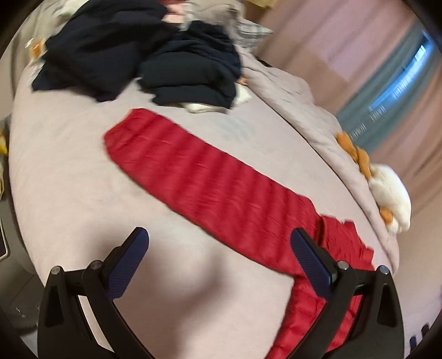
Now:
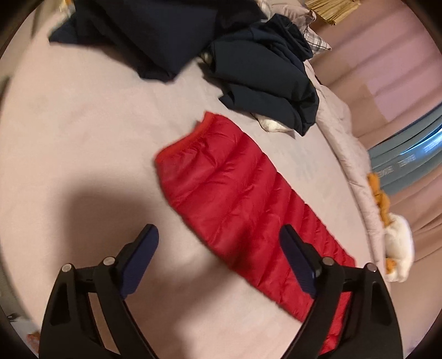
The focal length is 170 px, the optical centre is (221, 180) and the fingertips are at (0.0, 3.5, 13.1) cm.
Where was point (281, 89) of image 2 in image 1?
[196, 78]
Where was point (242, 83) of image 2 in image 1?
[166, 85]
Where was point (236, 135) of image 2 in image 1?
[151, 116]
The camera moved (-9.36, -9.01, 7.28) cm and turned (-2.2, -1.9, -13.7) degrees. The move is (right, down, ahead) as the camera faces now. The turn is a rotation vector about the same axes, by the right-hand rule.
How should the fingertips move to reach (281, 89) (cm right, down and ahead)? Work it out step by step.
Match in image 1: (196, 78)
Lens distortion: too large to triangulate
Estimated depth ≈ 25.0 cm
Right of the camera ≈ 10.5 cm
Down from the camera ≈ -15.7 cm
Offset = (right, down, depth) - fingertips = (10.5, -15.7, 25.0) - (0.0, 3.5, 13.1) = (10.5, -19.2, 11.9) cm
Is that point where the fingertips would close? no
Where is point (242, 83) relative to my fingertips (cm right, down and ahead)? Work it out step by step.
Match in image 1: (166, 85)
Lens distortion: too large to triangulate
Estimated depth ≈ 24.1 cm
Right of the camera ≈ 3.4 cm
Down from the camera ≈ -15.6 cm
Offset = (right, down, depth) - fingertips = (3.4, -15.6, 24.1) - (0.0, 3.5, 13.1) = (3.4, -19.1, 11.0) cm
Is that point where the fingertips would close? no
